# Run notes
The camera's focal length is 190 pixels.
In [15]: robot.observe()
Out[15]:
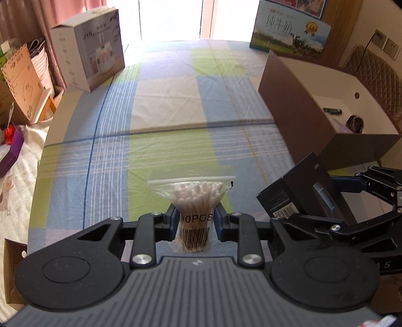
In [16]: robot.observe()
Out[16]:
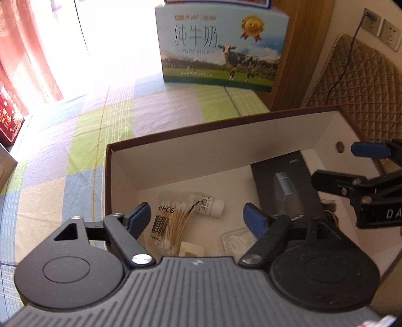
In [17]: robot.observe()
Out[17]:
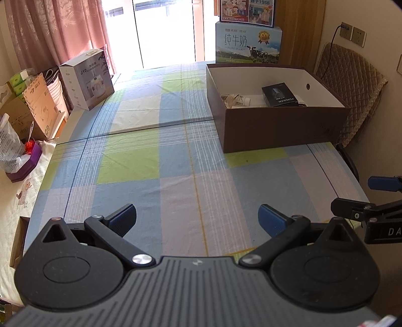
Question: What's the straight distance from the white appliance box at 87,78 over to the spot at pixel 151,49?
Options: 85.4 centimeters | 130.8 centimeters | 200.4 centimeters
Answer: 130.8 centimeters

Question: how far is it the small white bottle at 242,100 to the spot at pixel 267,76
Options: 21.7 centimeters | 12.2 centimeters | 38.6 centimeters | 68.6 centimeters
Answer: 12.2 centimeters

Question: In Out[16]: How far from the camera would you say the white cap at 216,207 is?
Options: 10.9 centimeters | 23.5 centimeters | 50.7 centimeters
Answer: 23.5 centimeters

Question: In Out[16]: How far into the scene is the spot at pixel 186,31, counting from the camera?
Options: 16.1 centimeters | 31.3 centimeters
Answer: 31.3 centimeters

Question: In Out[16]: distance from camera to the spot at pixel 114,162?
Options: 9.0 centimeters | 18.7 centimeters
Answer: 18.7 centimeters

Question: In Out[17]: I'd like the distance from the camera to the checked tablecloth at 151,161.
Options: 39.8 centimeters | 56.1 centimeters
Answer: 39.8 centimeters

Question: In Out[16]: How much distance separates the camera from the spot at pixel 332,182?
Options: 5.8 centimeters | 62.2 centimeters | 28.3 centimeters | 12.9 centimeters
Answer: 12.9 centimeters

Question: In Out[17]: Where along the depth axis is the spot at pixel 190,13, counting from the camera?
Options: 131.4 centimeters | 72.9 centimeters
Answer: 131.4 centimeters

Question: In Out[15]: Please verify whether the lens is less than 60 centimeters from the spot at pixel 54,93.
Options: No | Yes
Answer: No

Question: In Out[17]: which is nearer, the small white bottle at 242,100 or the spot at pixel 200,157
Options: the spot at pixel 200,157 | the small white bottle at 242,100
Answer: the spot at pixel 200,157

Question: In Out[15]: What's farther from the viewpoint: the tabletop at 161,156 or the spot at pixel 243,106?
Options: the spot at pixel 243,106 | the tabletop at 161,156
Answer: the spot at pixel 243,106

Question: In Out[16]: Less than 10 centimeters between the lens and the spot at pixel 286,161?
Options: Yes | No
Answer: No

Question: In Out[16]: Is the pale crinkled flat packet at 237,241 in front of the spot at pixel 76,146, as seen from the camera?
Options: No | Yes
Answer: Yes

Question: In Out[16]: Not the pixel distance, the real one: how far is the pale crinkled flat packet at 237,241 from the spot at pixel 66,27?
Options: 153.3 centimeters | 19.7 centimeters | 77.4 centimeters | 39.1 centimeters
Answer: 153.3 centimeters

